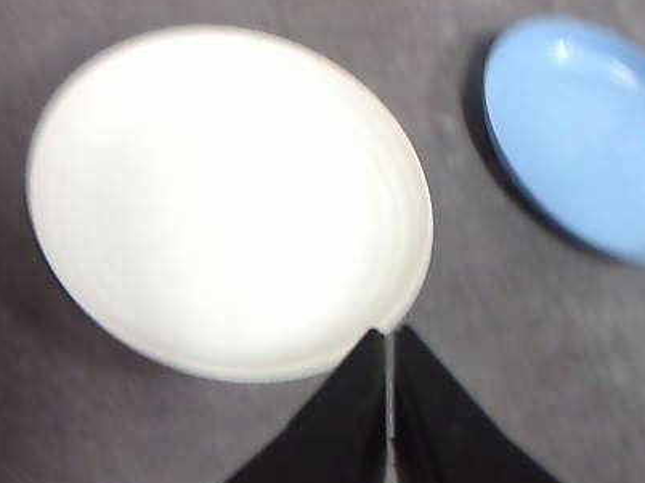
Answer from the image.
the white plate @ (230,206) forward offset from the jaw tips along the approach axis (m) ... 0.253
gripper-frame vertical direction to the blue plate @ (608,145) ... down
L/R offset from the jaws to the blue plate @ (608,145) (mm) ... 158 right
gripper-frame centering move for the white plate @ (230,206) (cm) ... 8.7 left, 8.1 down
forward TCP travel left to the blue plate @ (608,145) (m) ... 0.401
